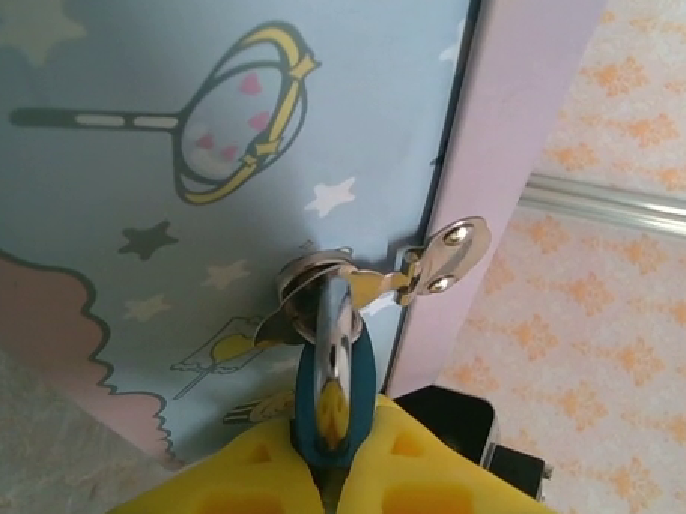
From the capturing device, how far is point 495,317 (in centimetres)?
74.3

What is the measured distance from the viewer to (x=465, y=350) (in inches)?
28.65

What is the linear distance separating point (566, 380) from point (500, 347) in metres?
0.083

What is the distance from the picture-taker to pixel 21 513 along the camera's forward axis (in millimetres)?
217

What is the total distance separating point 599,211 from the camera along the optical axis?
2.566 feet

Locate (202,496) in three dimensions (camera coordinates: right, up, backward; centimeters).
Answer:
(-1.7, -2.9, -7.0)

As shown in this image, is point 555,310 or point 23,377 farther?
point 555,310

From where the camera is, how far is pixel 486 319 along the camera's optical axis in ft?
2.439

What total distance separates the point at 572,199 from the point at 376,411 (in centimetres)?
76.0

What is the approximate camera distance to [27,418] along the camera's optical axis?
0.207m

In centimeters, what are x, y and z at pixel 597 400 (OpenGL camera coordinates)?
(29.6, -16.7, -70.0)

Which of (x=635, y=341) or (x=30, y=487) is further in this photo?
(x=635, y=341)

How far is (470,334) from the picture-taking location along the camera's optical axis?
73.6cm

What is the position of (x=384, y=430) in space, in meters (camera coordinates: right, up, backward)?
(0.006, -0.025, -0.086)

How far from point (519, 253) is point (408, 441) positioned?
72.8cm

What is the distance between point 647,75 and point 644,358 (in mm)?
331

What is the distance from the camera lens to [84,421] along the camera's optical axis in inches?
9.79

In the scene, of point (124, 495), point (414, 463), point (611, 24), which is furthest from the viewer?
point (611, 24)

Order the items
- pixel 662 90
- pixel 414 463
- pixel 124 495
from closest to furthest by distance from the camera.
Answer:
pixel 414 463, pixel 124 495, pixel 662 90

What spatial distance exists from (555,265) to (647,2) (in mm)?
339

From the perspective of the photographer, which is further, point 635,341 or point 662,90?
point 635,341

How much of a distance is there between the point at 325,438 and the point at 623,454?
0.702 metres

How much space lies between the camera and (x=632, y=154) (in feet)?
2.338
